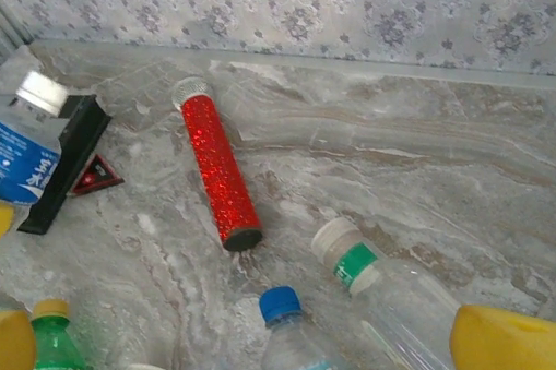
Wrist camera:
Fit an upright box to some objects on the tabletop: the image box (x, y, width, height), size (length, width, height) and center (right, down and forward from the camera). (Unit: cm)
1. red glitter microphone: [173, 77, 89, 175]; [20.9, 4.1, 4.6]; [-6.5, -2.6, 44.1] cm

